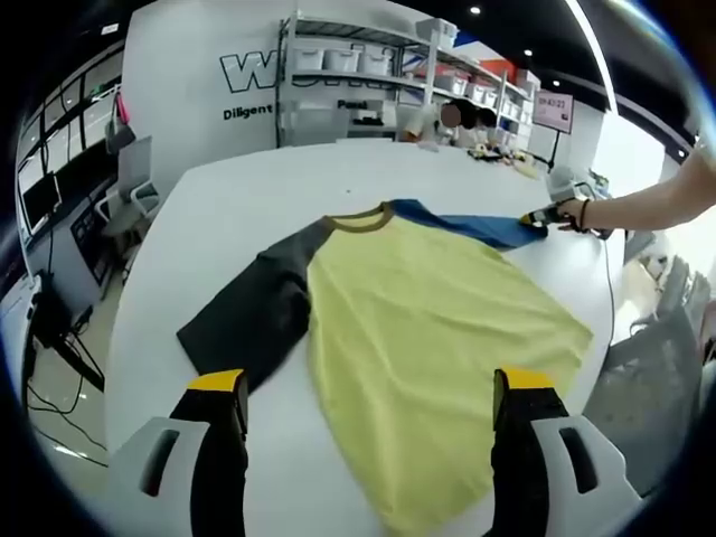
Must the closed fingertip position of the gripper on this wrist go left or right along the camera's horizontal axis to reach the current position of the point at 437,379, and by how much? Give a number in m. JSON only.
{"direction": "right", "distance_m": 0.073}

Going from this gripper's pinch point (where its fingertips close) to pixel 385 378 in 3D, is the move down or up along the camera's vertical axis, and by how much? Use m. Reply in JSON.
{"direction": "down", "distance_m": 0.049}

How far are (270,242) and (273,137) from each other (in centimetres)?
240.0

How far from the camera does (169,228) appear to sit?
1.226 feet

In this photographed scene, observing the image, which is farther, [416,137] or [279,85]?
[279,85]

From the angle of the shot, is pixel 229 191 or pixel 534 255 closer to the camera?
pixel 534 255

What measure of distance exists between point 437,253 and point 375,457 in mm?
290

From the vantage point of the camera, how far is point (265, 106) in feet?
6.223

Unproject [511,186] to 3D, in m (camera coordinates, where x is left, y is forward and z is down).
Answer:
(-0.593, 0.776, -0.331)

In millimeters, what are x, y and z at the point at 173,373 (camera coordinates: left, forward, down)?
(198, 170, 109)

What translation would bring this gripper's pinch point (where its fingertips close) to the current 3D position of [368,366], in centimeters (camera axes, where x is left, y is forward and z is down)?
(-0.7, 8.3, 4.0)

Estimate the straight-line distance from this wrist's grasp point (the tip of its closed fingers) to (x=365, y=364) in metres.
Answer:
0.093

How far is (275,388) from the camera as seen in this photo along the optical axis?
0.606 ft

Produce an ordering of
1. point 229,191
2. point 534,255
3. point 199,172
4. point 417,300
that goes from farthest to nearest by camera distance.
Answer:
point 199,172
point 229,191
point 534,255
point 417,300

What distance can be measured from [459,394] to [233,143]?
2.686 m

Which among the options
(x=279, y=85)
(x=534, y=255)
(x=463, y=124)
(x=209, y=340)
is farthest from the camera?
(x=279, y=85)

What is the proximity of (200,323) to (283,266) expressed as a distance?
0.124m

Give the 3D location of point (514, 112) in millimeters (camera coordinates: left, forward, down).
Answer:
(-2589, 2802, -2692)

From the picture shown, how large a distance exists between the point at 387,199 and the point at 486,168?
2.501ft

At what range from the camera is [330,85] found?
2072mm

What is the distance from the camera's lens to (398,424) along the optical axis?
166 millimetres

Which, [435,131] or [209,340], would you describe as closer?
[209,340]

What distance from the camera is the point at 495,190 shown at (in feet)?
2.207

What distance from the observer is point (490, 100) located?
8.045ft

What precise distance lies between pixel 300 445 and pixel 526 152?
2.430 m

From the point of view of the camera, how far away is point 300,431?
0.517 feet

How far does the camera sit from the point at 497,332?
0.243 m
